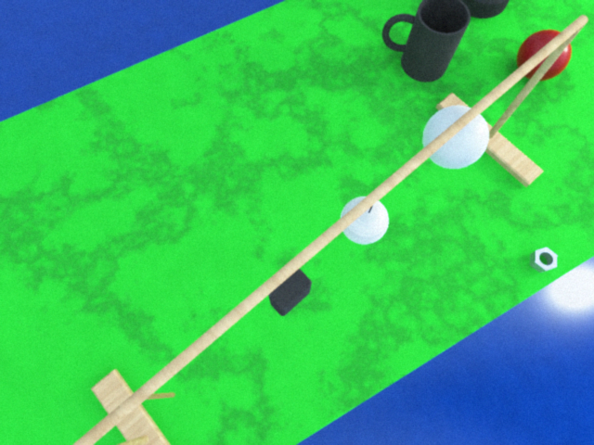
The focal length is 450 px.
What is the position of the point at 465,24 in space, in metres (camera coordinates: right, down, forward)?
(0.214, -0.252, 0.575)

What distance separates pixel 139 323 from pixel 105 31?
4.685 feet

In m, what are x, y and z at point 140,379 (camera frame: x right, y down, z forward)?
(-0.174, 0.175, 0.503)

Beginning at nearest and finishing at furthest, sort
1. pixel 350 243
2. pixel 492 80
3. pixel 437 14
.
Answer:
pixel 350 243 → pixel 437 14 → pixel 492 80

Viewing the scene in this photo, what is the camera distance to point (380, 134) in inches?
24.17

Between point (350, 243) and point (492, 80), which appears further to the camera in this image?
point (492, 80)

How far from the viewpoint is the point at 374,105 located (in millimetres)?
630

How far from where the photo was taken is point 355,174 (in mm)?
593

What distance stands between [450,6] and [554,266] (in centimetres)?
35.5

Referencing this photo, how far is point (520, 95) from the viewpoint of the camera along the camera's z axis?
0.515 metres

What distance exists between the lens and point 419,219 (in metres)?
0.573

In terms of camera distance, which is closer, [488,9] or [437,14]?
[437,14]

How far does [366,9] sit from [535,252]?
428mm

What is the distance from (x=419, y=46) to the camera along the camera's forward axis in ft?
1.940

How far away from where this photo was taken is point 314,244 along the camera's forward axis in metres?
0.330

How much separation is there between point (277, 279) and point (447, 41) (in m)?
0.417

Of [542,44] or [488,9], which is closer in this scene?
[542,44]

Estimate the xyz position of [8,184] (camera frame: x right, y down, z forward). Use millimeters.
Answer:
(-370, -49, 581)

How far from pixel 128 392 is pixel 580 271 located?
1.320 m

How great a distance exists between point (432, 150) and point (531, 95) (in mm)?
379

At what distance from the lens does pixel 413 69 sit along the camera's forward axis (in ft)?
2.066

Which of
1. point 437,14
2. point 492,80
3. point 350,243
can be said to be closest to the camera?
point 350,243

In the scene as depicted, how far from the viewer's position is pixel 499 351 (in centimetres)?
124.8
